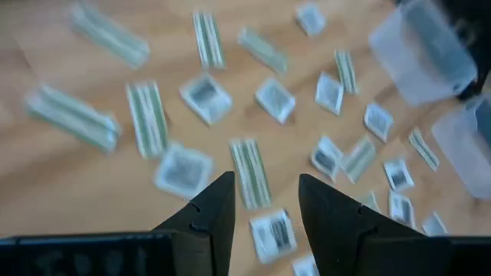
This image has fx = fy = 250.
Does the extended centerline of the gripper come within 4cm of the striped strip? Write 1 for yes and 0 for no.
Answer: 0
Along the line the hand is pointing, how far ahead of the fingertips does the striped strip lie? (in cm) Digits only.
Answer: 16.7
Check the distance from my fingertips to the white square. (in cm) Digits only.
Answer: 17.9
